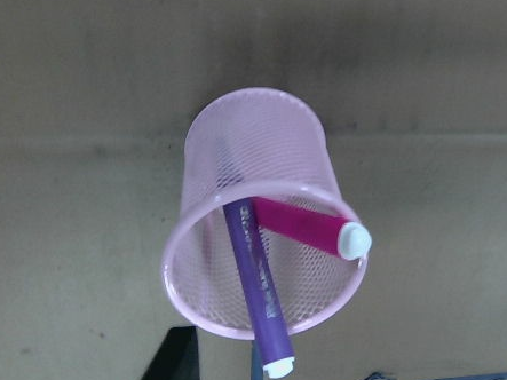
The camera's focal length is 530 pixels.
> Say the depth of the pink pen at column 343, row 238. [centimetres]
Approx. 21.6 centimetres
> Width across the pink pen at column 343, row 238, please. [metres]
Approx. 0.014 metres
